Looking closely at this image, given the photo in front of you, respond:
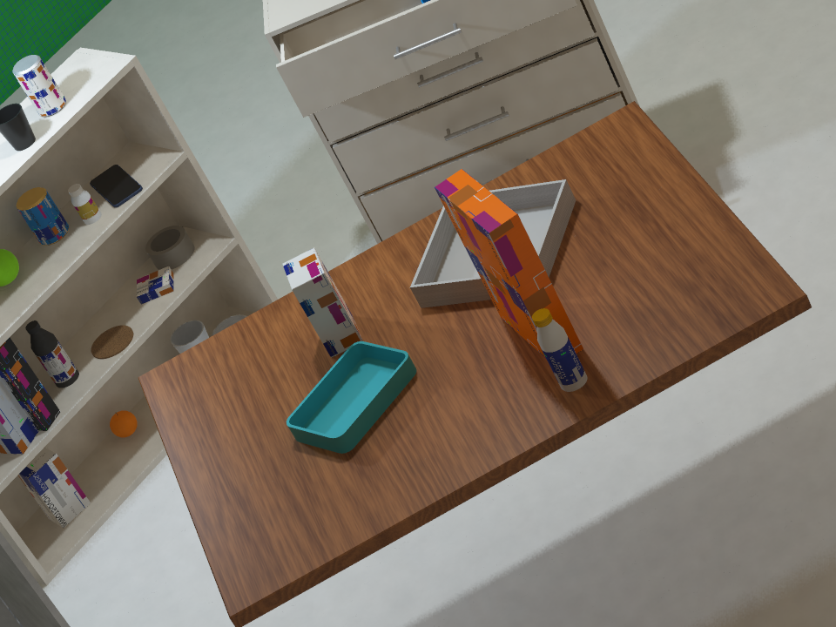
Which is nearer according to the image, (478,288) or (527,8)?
(478,288)

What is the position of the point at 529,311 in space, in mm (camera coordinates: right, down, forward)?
(180, -3, 3745)

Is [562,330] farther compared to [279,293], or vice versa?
[279,293]

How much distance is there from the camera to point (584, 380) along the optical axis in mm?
3757

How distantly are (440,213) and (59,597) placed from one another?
1.410 m

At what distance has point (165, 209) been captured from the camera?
539.3 centimetres

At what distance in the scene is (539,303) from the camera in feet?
12.293

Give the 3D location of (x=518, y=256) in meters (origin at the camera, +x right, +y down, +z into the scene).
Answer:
(0.159, -0.090, 3.690)

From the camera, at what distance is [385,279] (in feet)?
13.777

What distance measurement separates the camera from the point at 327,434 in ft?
12.687

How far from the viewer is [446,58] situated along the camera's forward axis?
4837mm

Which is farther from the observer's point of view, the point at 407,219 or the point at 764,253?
the point at 407,219

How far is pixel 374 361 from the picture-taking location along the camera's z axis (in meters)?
4.024

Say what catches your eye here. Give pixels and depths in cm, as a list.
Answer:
- box (322, 302): 402.2 cm
- bottle (559, 352): 370.6 cm

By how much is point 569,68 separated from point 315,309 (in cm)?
121.9

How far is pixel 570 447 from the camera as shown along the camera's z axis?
15.513ft

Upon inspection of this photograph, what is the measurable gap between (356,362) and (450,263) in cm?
26.5

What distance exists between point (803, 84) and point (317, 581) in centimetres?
216.4
